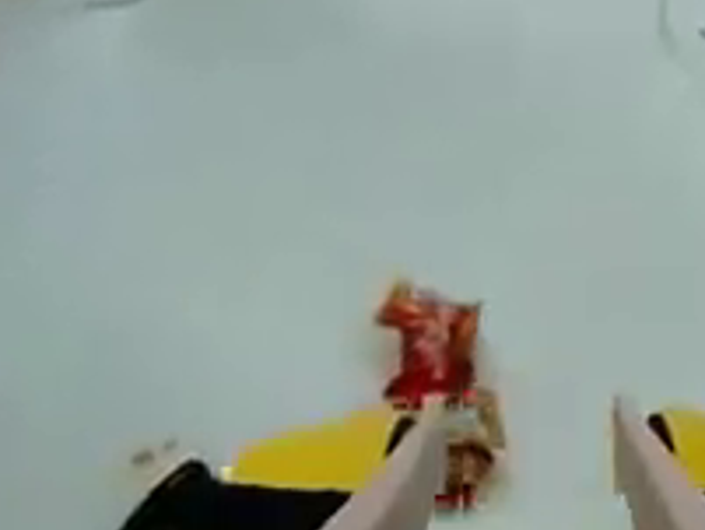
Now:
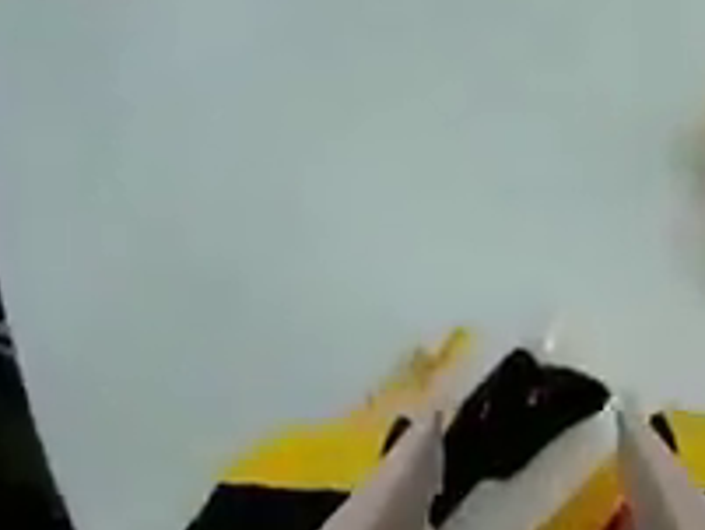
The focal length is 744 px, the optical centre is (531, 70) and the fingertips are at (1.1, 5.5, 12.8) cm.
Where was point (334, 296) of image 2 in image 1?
[99, 398]
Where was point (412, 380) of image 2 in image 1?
[135, 474]
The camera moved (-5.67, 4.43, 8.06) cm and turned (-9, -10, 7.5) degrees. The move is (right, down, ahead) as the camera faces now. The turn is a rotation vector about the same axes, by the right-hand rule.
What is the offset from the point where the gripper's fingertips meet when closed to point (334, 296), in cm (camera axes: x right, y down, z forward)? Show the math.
Match in image 1: (99, 398)
Lens distortion: too large to triangulate
Depth ≈ 24.3 cm
Right of the camera ≈ -6.8 cm
Down from the camera ≈ 7.8 cm
From the fingertips = (right, down, depth) - fingertips = (-6.8, 7.8, 24.3) - (1.1, 5.5, 12.8) = (-7.9, 2.3, 11.5) cm
Is that point where the fingertips would close? no
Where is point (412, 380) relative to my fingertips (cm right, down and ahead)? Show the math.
Match in image 1: (135, 474)
Lens distortion: too large to triangulate
Depth ≈ 19.7 cm
Right of the camera ≈ -3.4 cm
Down from the camera ≈ 8.8 cm
From the fingertips = (right, down, depth) - fingertips = (-3.4, 8.8, 19.7) - (1.1, 5.5, 12.8) = (-4.5, 3.3, 6.9) cm
Is that point where the fingertips would close? no
